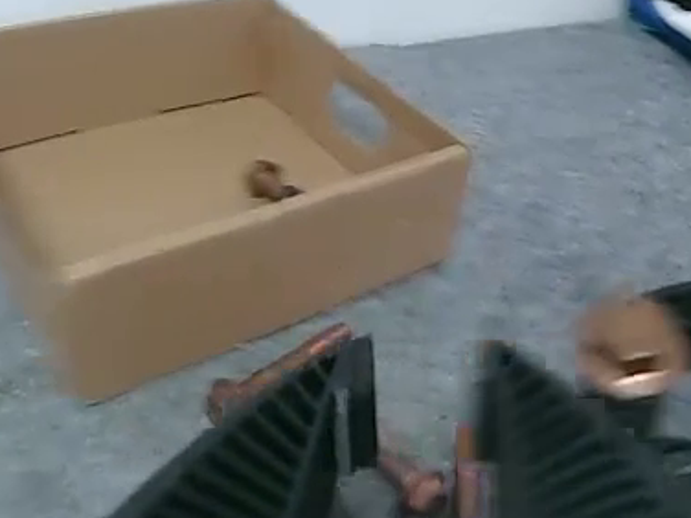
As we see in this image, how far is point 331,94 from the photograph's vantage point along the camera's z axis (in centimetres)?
46.5

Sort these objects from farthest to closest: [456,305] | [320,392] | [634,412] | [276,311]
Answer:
[456,305]
[276,311]
[634,412]
[320,392]

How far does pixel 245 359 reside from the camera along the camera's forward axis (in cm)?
36.0

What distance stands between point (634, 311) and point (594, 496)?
6.9cm

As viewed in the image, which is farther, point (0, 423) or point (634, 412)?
point (0, 423)

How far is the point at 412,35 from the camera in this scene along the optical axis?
2.007 feet

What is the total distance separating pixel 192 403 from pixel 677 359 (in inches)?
9.07

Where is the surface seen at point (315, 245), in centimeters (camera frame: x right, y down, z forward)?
(-1.3, -0.6, 35.0)

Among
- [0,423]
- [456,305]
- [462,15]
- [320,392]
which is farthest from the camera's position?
[462,15]

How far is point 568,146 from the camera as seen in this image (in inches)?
20.47

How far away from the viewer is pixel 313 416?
0.117 metres

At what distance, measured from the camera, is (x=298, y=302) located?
36.7cm

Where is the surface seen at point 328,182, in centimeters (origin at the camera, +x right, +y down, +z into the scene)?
(-1.0, -4.2, 46.1)

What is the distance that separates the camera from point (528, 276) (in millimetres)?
418

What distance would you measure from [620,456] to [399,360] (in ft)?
0.889

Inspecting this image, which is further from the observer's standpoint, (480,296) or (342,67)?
(342,67)

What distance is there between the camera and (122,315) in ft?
1.030

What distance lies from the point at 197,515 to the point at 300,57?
0.410m

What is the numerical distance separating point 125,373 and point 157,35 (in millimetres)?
208

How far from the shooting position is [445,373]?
36.4 cm

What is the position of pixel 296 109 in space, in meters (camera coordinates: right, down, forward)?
(-0.029, -0.090, 0.498)

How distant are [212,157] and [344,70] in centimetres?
8.7

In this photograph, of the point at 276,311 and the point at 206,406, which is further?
the point at 276,311
